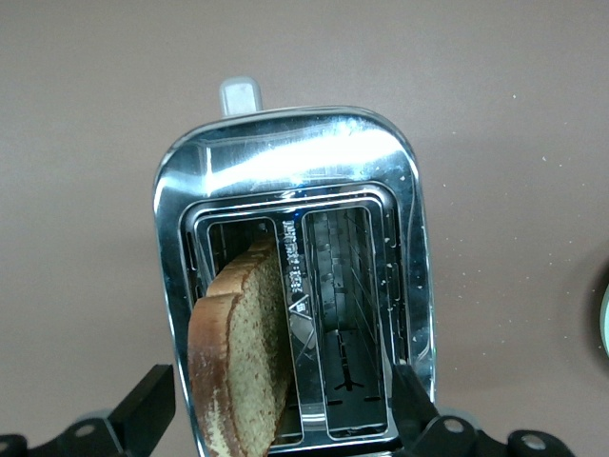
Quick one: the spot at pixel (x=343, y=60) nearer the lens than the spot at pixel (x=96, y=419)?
No.
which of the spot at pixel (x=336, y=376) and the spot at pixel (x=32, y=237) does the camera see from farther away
spot at pixel (x=32, y=237)
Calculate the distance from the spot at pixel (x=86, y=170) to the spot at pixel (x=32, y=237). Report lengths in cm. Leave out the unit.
9.4
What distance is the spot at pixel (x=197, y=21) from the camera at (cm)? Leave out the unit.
35.4
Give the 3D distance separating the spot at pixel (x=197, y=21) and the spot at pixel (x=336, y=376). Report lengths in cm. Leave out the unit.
34.8
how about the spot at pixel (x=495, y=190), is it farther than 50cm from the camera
No.
